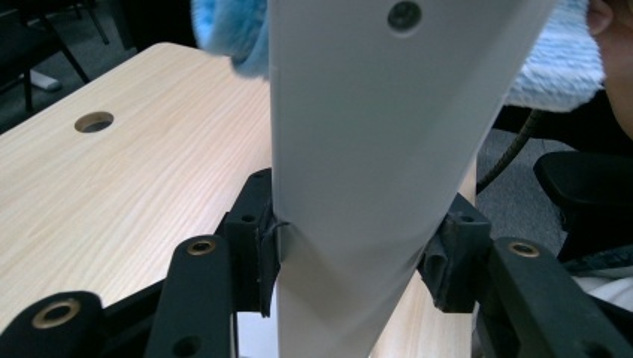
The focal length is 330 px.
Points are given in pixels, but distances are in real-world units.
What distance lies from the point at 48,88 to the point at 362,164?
1983 mm

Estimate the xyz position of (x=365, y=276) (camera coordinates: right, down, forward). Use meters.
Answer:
(0.014, 0.028, 0.095)

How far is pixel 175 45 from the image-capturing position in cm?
61.7

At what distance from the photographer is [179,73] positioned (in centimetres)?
54.8

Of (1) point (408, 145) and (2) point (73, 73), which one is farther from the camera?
(2) point (73, 73)

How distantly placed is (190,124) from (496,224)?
1202mm

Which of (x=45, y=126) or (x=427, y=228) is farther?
(x=45, y=126)

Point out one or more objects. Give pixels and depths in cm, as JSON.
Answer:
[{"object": "blue cloth", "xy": [551, 67], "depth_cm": 11.4}, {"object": "white post", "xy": [366, 172], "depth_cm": 7.1}]

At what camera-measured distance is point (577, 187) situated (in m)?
0.381

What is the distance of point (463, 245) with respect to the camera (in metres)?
0.079

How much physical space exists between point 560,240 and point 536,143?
0.574 metres

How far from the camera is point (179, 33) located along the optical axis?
55.59 inches

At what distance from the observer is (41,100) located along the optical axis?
1493mm

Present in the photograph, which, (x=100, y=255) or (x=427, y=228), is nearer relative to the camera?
(x=427, y=228)

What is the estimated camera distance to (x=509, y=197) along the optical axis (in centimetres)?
134.0

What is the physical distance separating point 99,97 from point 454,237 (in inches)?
22.28

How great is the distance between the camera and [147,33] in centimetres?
147.0

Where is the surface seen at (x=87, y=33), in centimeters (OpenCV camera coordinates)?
(-137.4, -87.7, 192.8)
